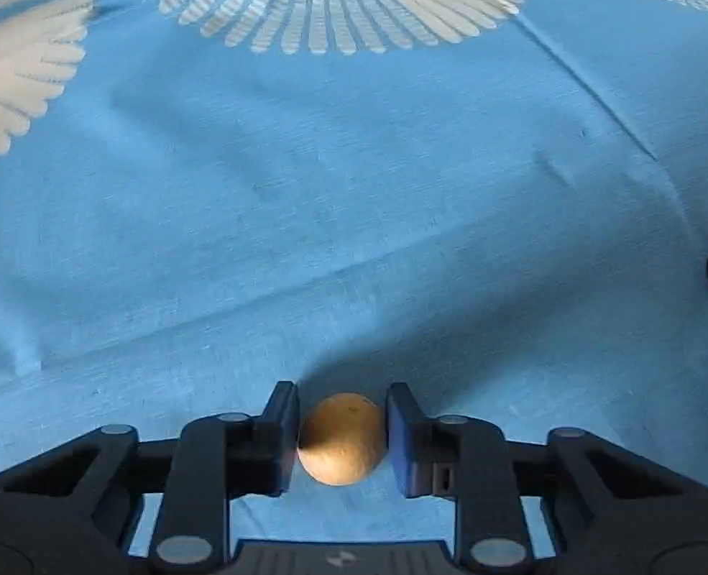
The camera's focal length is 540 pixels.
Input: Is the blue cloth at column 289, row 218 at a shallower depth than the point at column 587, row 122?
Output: yes
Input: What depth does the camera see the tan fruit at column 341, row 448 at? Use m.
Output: 0.137m
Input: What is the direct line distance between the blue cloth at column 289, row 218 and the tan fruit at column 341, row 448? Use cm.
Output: 10.0cm
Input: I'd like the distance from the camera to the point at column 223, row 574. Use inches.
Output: 2.2in
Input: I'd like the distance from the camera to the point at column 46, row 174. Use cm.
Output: 21.6cm
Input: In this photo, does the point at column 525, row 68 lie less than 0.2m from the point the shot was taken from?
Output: no
